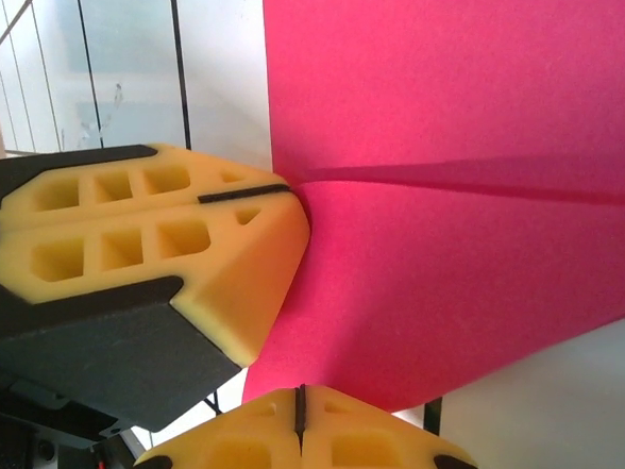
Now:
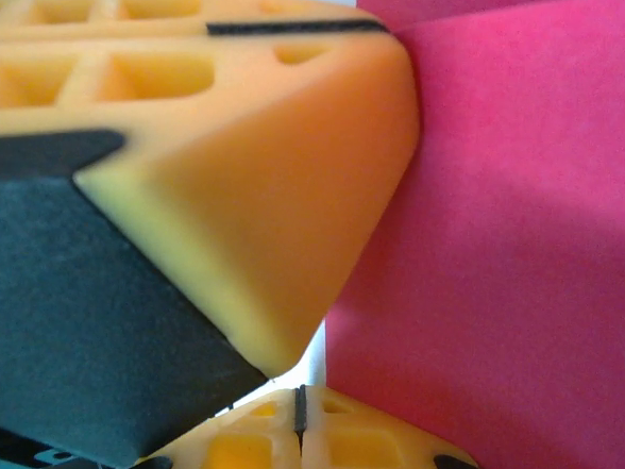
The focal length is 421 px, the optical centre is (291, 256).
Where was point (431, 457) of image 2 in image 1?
on the gripper
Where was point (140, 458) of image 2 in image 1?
on the gripper
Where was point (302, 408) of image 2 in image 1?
on the gripper
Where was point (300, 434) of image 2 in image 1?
on the gripper
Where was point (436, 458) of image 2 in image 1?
on the gripper
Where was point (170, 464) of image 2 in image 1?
on the gripper
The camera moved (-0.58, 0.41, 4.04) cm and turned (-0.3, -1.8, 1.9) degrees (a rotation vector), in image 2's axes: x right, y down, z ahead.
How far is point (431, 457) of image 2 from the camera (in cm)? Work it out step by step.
Match in image 1: it moves with the camera, so can't triangulate
Depth ≈ 6.2 cm
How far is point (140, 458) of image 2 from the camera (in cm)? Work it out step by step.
Match in image 1: it moves with the camera, so can't triangulate
Depth ≈ 6.4 cm
